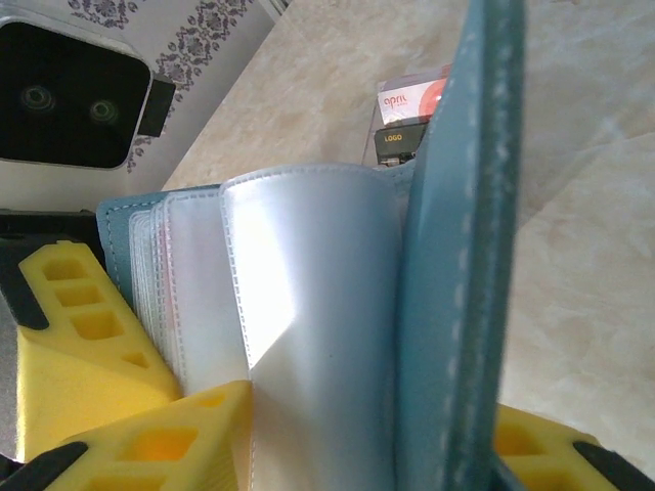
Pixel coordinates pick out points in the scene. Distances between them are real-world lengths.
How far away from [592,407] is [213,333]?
0.221 m

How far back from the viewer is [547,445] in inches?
2.48

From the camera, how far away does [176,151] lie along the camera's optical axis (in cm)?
71.6

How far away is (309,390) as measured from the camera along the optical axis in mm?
82

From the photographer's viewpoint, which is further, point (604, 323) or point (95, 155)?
point (604, 323)

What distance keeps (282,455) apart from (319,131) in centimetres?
44.0

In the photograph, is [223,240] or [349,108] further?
[349,108]

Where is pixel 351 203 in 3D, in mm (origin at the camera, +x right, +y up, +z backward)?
(5, 9, -79)

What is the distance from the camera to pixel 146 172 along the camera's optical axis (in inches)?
27.47

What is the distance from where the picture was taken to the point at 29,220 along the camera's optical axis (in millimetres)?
128

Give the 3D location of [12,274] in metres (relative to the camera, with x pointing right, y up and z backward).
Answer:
(-0.081, -0.006, -0.102)

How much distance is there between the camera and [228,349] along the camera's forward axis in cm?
9.6

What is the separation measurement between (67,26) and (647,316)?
0.964 feet

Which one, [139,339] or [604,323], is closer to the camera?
[139,339]

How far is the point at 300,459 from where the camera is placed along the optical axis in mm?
86

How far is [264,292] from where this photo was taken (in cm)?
8.2

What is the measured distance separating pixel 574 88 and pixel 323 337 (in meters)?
0.341
